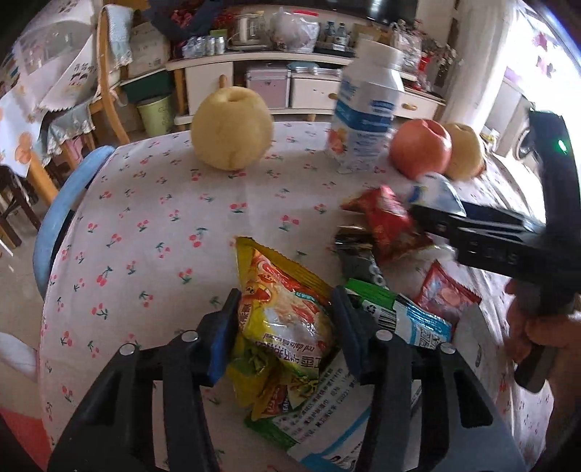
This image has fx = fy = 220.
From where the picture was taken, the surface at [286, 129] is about 0.26 meters away.
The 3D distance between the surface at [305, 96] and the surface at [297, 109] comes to 0.09 meters.
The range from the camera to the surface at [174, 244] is 0.15 meters.
